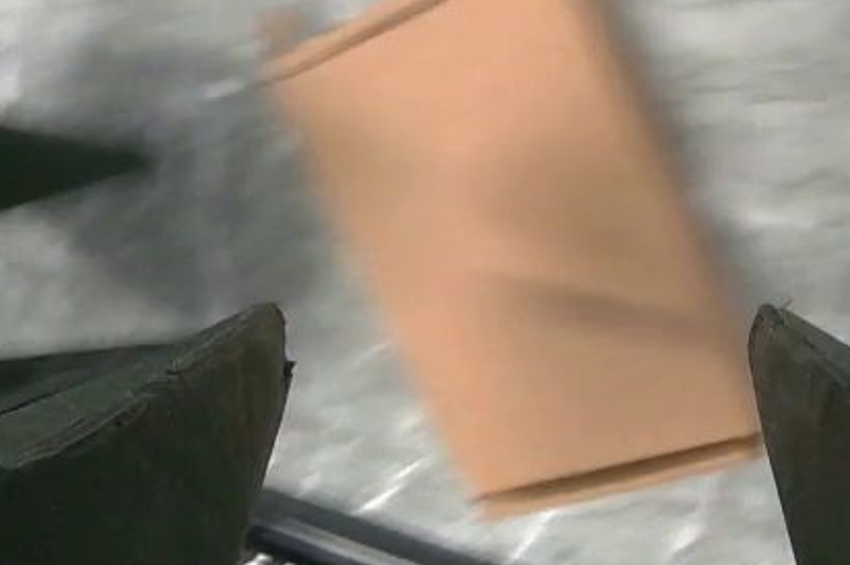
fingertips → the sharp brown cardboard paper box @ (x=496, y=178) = 5.2 cm
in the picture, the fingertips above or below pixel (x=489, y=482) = above
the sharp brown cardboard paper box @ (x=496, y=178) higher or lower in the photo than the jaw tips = higher
